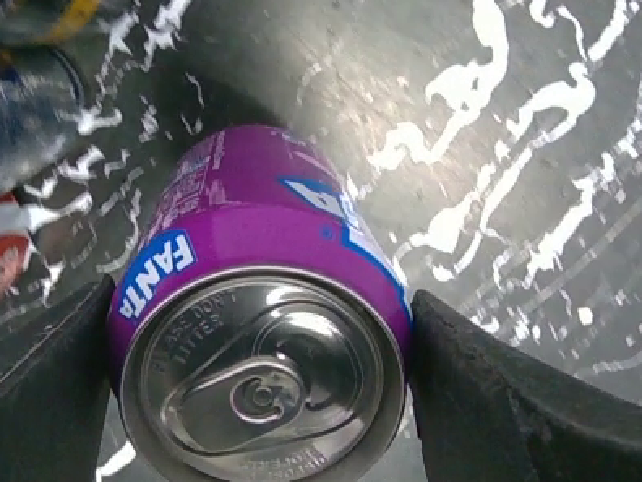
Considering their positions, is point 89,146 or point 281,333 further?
point 89,146

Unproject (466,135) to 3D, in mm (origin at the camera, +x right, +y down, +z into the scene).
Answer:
(60, -44, 270)

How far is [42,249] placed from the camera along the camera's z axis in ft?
0.865

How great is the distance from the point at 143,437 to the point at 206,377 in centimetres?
1.9

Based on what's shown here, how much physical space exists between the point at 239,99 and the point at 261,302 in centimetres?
16.0

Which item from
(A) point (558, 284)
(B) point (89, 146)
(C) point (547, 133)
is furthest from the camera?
(A) point (558, 284)

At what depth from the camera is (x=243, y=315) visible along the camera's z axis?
11.2cm

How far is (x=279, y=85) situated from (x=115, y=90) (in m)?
0.066

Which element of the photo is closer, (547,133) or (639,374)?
(547,133)

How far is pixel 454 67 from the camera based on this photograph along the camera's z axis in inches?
10.28

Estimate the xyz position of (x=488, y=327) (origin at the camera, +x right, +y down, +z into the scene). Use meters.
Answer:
(0.076, 0.039, 0.298)

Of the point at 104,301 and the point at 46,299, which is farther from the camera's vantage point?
the point at 46,299

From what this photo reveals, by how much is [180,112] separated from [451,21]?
0.115 m

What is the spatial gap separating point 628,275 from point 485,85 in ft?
0.365

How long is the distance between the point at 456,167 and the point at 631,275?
0.098 m

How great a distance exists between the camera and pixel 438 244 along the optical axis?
0.929 ft

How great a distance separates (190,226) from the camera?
117 mm

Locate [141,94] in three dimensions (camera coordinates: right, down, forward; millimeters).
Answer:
(-72, -59, 250)

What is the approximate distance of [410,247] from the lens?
0.926ft

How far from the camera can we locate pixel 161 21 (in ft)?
0.796

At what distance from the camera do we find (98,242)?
26.6 centimetres

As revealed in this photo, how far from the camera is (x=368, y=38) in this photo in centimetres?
25.4

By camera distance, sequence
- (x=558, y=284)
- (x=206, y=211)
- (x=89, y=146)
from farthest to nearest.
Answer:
1. (x=558, y=284)
2. (x=89, y=146)
3. (x=206, y=211)
